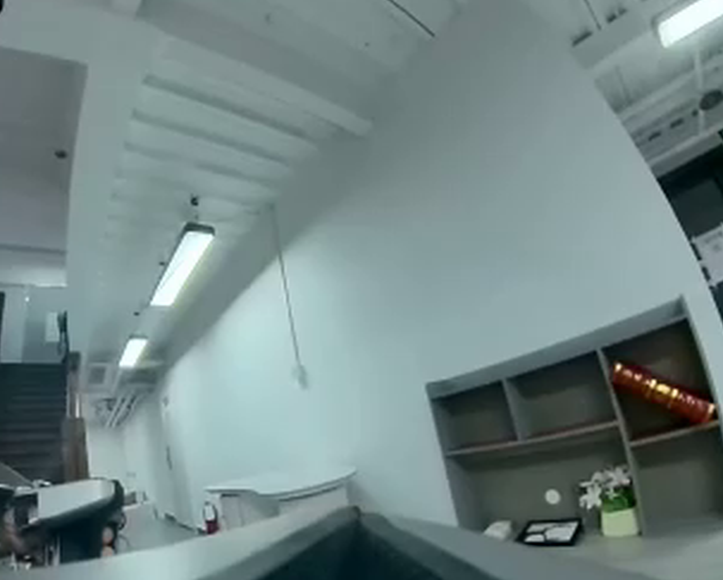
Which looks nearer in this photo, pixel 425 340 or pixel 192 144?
pixel 425 340

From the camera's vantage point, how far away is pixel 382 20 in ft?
4.779

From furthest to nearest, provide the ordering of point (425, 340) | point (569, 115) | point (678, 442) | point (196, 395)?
point (196, 395) > point (425, 340) > point (569, 115) > point (678, 442)

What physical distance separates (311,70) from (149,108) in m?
0.827

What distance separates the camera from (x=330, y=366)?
1.890 metres

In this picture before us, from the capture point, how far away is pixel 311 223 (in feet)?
6.966

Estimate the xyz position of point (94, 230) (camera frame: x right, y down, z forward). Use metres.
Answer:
(-1.617, -0.391, 1.903)

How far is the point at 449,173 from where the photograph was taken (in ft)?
4.709

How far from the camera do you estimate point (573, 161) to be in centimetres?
106.4

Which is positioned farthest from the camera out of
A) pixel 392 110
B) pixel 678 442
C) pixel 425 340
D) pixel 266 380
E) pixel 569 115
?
pixel 266 380

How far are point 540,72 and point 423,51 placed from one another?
663 mm

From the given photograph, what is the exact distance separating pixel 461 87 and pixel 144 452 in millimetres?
6743

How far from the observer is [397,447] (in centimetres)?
149.4

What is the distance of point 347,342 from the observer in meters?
1.808

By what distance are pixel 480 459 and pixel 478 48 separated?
1655mm

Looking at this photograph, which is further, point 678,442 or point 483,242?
point 483,242

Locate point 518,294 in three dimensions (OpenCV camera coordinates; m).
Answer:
(0.541, 0.010, 1.178)

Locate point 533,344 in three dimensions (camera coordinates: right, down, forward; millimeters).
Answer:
(574, 176, 1119)

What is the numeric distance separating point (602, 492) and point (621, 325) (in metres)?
0.476

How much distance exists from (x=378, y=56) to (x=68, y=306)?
3036 millimetres

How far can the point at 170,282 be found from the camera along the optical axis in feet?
8.068

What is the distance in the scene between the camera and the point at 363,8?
1.388 meters

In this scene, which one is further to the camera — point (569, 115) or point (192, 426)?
point (192, 426)
